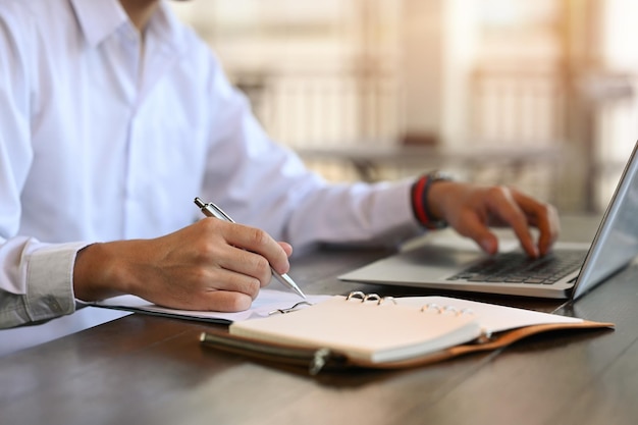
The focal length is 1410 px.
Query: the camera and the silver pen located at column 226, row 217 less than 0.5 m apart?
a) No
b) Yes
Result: a) No
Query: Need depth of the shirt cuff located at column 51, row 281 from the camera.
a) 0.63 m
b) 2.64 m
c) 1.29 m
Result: c) 1.29 m
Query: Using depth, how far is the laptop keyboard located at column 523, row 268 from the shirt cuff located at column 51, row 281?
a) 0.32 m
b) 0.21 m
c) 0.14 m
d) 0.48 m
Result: d) 0.48 m
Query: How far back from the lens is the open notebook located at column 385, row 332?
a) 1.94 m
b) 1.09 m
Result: b) 1.09 m
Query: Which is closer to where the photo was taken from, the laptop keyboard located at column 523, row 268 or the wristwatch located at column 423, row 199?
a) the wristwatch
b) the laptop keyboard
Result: b) the laptop keyboard
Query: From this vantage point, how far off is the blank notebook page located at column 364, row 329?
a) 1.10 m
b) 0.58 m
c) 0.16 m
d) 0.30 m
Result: a) 1.10 m
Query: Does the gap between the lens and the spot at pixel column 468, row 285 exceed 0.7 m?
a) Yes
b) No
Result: a) Yes
